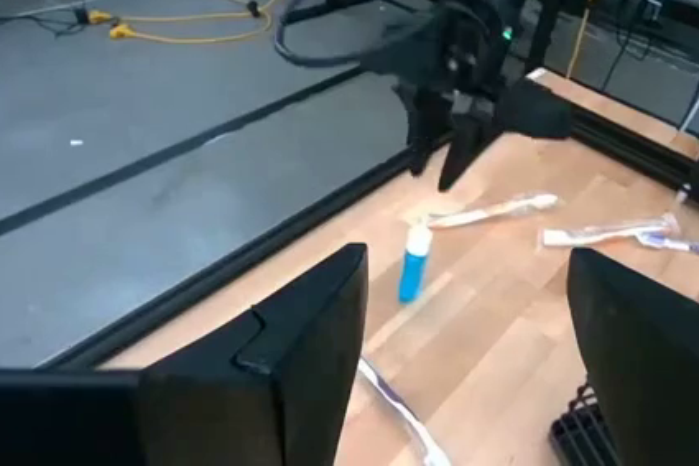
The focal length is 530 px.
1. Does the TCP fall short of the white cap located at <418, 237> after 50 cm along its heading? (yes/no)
no
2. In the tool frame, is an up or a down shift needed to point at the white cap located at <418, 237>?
down
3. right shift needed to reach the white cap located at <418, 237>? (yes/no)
no
